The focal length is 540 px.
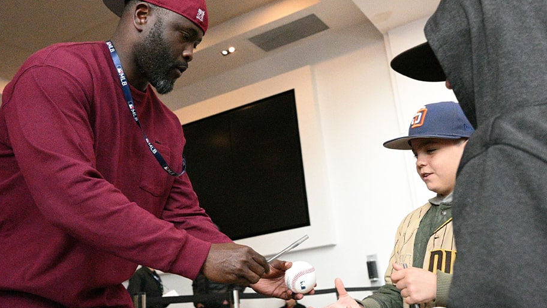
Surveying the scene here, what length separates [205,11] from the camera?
6.55 feet

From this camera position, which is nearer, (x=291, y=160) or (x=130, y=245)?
(x=130, y=245)

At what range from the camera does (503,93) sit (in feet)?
2.80

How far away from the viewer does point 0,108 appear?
1596 mm

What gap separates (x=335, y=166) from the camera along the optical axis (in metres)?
7.42

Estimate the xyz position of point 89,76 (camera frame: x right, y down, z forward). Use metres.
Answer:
(-0.56, -0.24, 1.67)

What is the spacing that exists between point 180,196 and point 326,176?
5.31 m

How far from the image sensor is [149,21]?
6.28 feet

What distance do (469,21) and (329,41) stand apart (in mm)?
7004

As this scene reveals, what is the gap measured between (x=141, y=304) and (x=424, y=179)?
2.05 m

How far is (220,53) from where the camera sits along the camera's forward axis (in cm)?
805

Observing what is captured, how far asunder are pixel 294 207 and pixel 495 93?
654 centimetres

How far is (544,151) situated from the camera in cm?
78

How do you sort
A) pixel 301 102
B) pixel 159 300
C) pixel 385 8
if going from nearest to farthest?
1. pixel 159 300
2. pixel 385 8
3. pixel 301 102

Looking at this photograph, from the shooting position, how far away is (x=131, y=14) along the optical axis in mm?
1949

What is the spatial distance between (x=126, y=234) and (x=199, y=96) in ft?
25.4

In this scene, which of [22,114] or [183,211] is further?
[183,211]

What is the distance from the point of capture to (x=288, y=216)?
7.39m

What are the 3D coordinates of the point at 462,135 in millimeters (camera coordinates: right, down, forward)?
(734, -72, 2102)

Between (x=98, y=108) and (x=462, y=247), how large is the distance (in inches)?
48.4

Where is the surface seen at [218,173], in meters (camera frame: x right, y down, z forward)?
(-0.82, 0.29, 8.17)

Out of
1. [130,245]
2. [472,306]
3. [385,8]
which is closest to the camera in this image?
[472,306]

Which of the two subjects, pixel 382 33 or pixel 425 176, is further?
pixel 382 33
